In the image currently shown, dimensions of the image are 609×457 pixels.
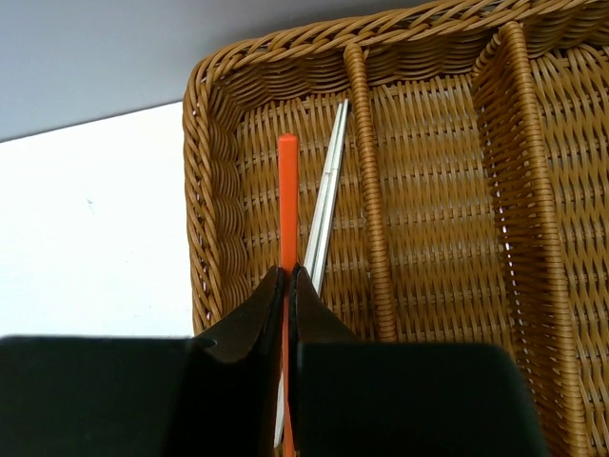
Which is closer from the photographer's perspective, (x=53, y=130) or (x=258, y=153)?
(x=258, y=153)

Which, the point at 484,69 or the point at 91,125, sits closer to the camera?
the point at 484,69

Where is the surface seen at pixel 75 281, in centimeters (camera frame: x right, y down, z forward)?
(-17.9, 3.7, 28.9)

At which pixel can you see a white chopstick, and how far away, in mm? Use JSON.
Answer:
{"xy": [326, 190], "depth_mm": 256}

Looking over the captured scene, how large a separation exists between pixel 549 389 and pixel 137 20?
0.31 meters

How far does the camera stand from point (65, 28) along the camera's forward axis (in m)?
0.21

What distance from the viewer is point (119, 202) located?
290 mm

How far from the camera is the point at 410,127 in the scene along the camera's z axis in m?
0.26

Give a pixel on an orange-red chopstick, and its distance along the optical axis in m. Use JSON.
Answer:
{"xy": [287, 190], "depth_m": 0.139}

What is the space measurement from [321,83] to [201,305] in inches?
6.46

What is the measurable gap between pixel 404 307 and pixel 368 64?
159mm

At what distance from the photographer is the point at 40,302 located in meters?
0.29

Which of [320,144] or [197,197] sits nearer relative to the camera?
[197,197]

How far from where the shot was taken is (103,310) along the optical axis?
0.28m

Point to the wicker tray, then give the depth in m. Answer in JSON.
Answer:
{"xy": [214, 190], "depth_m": 0.225}

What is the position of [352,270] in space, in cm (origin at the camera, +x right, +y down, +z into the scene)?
(3.3, 2.5, 25.5)

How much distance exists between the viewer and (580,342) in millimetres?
230

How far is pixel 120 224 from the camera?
0.29 metres

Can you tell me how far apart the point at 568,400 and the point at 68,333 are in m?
0.33

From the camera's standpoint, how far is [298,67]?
9.13 inches
